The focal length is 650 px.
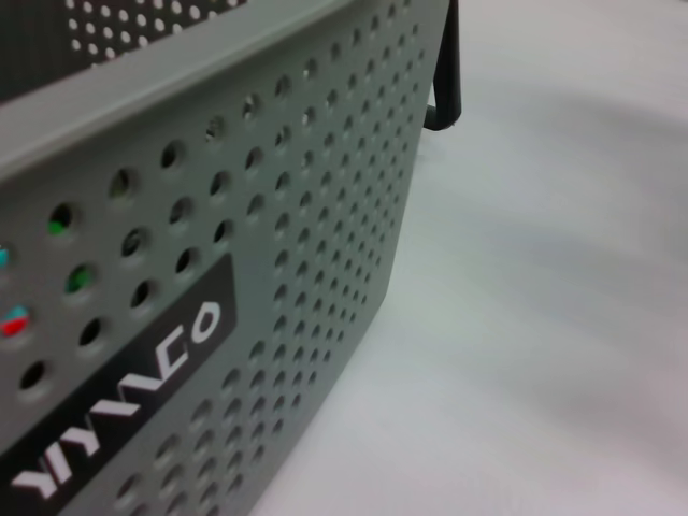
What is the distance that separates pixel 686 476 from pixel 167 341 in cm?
19.8

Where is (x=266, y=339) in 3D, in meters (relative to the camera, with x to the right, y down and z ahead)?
(-0.017, 0.018, 0.155)

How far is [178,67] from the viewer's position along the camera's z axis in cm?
8.3

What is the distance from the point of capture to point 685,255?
32.8cm

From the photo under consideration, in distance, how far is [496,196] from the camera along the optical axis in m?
0.359

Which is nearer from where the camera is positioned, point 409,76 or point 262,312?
point 262,312

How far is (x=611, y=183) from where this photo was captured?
377 millimetres

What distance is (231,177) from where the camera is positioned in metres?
0.115

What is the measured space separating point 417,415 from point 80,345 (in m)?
0.166

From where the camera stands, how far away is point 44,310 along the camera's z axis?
0.087m

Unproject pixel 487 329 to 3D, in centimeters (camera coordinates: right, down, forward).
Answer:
(6.4, 2.8, 27.8)

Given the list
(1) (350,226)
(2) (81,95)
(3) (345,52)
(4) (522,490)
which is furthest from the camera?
(4) (522,490)

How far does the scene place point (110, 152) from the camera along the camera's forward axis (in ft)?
0.281

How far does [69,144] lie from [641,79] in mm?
515

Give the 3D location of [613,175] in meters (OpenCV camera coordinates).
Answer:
(0.160, -0.050, 0.384)

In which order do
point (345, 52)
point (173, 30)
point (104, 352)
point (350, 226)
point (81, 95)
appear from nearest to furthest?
point (81, 95) < point (104, 352) < point (345, 52) < point (350, 226) < point (173, 30)

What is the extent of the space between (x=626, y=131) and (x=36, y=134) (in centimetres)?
42.7

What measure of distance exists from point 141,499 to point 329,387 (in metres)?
0.107

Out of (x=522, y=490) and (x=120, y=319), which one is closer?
(x=120, y=319)

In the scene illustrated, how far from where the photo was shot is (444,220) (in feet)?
1.108

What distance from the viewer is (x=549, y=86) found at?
18.77 inches

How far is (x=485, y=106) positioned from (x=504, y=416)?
0.261 m

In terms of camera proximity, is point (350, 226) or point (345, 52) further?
point (350, 226)
